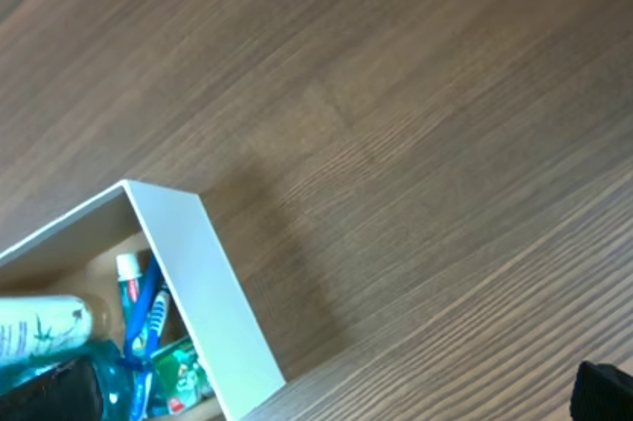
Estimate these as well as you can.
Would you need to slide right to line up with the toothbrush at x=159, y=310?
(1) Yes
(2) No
2
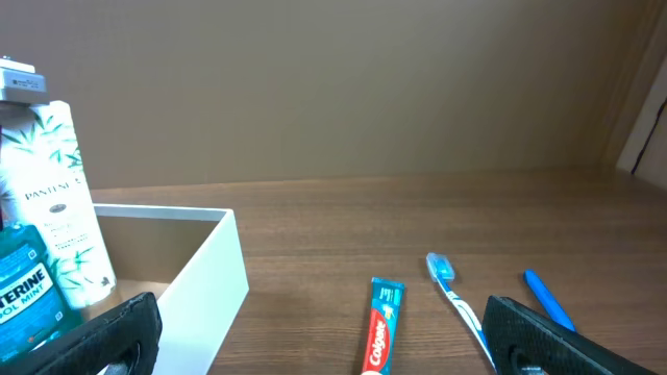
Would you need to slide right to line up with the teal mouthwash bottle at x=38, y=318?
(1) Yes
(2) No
2
